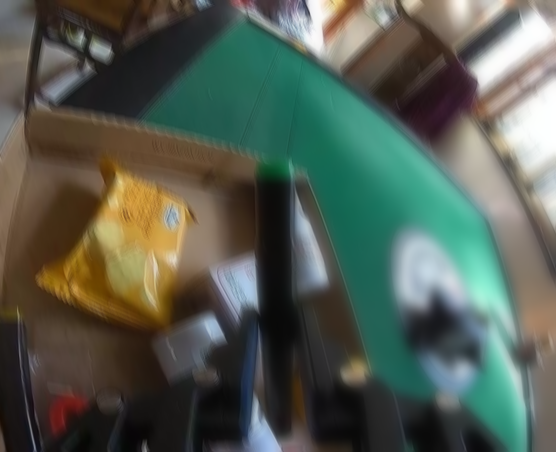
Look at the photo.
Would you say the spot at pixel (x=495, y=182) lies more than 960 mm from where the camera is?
Yes.
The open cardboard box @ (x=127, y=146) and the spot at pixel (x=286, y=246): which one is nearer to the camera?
That would be the spot at pixel (x=286, y=246).
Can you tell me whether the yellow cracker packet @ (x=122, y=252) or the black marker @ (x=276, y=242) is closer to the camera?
The black marker is nearer.
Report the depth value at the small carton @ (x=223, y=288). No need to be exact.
I'd estimate 145 mm.
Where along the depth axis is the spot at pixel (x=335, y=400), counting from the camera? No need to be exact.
Roughly 75 mm from the viewpoint.
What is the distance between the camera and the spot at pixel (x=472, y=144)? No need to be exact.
Depth: 1739 mm.
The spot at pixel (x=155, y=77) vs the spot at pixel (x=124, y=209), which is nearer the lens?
The spot at pixel (x=124, y=209) sits closer.
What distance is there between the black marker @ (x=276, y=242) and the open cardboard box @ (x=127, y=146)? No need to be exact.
Estimated: 120 mm.
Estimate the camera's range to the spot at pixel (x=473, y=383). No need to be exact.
It's roughly 324 mm from the lens.
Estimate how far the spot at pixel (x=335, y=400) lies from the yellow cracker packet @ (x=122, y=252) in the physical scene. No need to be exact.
It's about 108 mm.
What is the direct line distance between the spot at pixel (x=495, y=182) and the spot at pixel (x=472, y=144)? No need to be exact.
About 367 mm apart.
